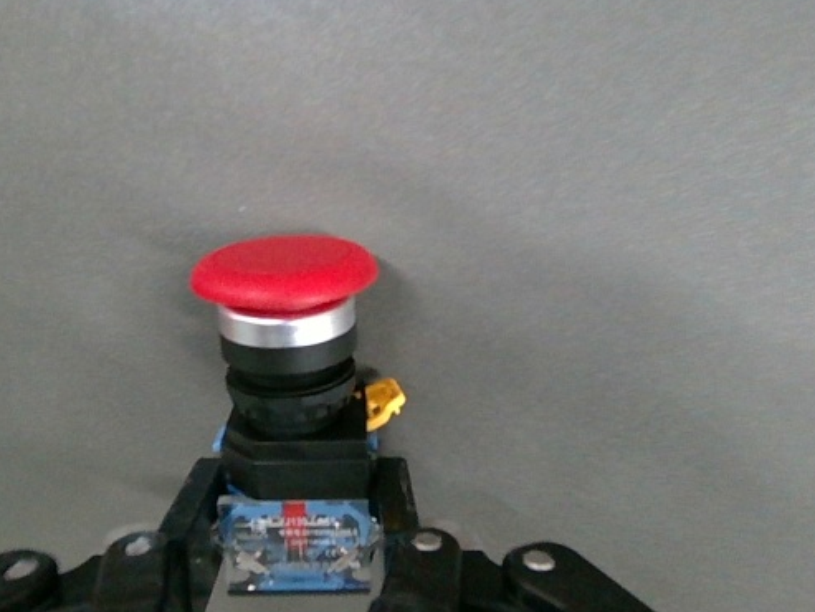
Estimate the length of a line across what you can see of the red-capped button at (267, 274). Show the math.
Physical span ≈ 3.8 cm
Edge pixels: (192, 274), (376, 274)
Span in the image = 376 − 192 = 184 px
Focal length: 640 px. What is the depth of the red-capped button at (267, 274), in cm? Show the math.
Depth = focal length × physical span / span in the image = 640 × 3.8 / 184 = 13.2 cm
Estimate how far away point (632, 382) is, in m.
0.154
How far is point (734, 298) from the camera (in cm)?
14.8
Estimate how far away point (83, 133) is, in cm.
14.9
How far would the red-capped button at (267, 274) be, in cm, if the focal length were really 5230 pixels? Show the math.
Depth = focal length × physical span / span in the image = 5230 × 3.8 / 184 = 108.0 cm
